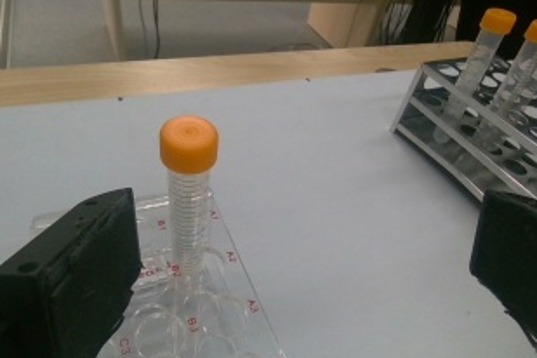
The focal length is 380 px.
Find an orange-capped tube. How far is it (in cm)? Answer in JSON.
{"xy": [188, 138], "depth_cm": 13.2}
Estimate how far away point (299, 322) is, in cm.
22.2
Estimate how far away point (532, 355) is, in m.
0.23
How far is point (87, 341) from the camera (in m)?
0.07
